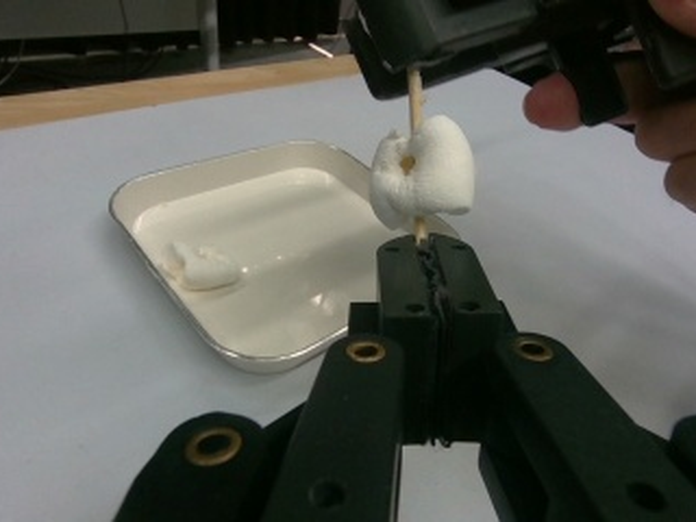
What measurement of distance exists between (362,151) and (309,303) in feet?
0.56

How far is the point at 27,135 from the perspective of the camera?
0.31 m

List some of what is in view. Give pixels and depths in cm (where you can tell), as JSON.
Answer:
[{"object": "thin wooden skewer", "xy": [414, 105]}, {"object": "white marshmallow", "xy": [427, 181], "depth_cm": 11.0}, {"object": "tray", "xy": [242, 349]}]

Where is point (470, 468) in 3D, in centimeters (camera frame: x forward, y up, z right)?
(18.1, -8.1, 4.8)

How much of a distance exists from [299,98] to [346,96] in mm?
47

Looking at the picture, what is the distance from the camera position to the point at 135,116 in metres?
0.35

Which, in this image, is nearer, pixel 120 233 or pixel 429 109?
pixel 120 233

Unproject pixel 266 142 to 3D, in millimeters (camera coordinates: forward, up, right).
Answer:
(352, 88, -60)

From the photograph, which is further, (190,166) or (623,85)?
(190,166)

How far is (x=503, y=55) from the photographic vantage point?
0.14 m

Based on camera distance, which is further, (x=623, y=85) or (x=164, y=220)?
(x=164, y=220)

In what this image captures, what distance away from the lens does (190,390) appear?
0.19 metres

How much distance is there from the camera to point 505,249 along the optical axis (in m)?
0.29

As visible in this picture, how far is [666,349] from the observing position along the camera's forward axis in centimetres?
24.6

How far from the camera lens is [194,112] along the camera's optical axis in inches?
14.58

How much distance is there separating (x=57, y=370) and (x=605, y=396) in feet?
0.65

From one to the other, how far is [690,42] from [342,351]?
127mm

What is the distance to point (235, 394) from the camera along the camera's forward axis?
192 millimetres
